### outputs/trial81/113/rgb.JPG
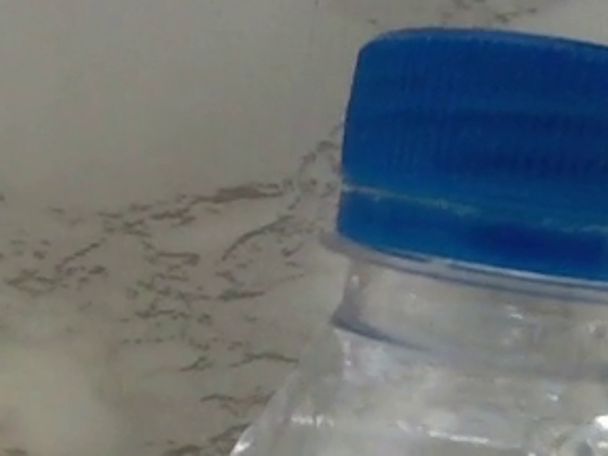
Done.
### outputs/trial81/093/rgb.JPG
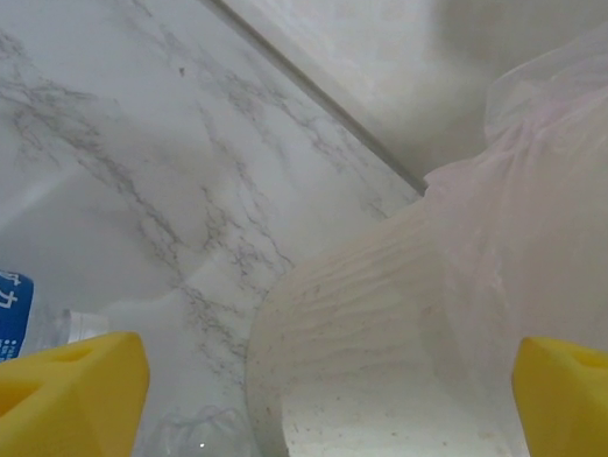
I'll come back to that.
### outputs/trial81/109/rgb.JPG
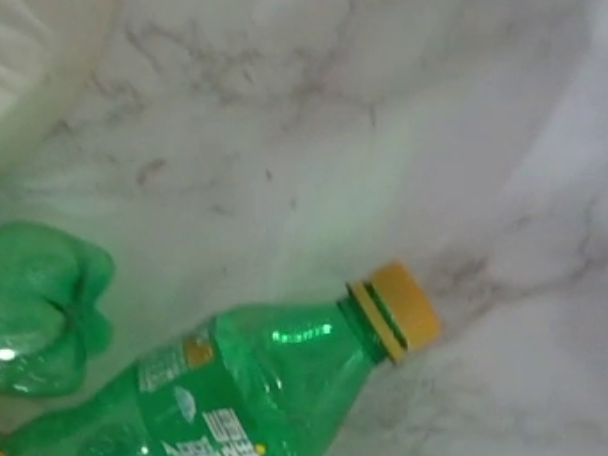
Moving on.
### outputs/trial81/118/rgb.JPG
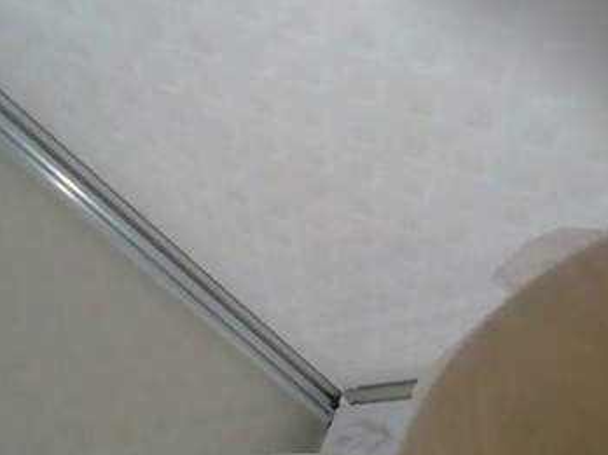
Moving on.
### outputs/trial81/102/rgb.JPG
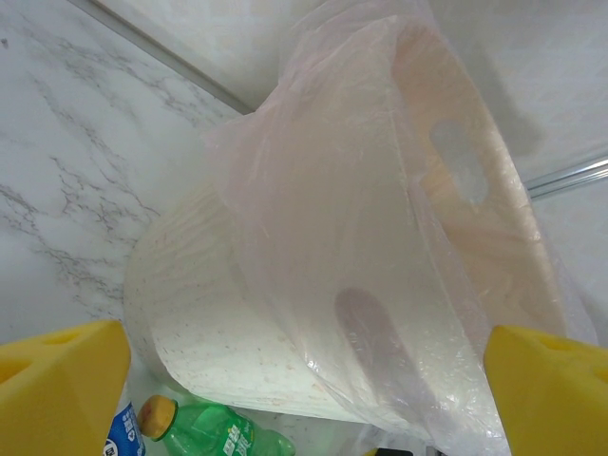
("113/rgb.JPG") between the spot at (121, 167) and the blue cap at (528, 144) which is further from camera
the spot at (121, 167)
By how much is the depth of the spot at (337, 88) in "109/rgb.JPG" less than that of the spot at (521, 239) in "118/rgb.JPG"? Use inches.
14.0 inches
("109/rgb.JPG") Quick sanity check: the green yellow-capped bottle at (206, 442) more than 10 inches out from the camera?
nope
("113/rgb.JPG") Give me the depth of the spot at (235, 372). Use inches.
approximately 4.1 inches
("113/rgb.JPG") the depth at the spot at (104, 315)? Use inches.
approximately 4.1 inches
